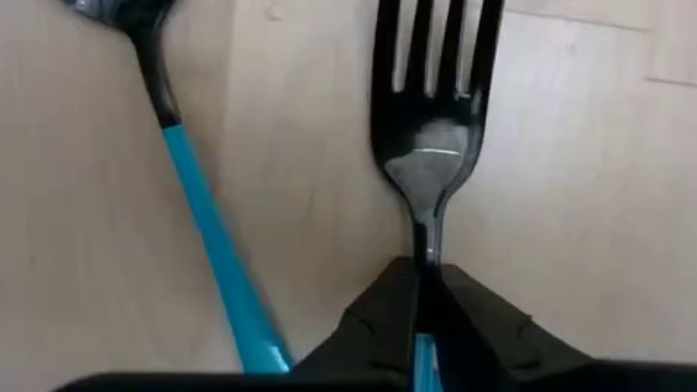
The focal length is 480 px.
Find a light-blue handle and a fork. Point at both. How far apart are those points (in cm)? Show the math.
Light-blue handle: at (257, 341), depth ≈ 10.0 cm
Fork: at (427, 125), depth ≈ 9.8 cm
Offset across the image ≈ 5.8 cm
Depth offset = 10.0 - 9.8 = 0.2 cm
Distance = √(offset across the image² + depth offset²) = √(5.8² + 0.2²) = 5.8 cm
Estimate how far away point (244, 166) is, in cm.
10.2
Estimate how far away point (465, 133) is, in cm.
9.8
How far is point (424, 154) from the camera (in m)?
0.10
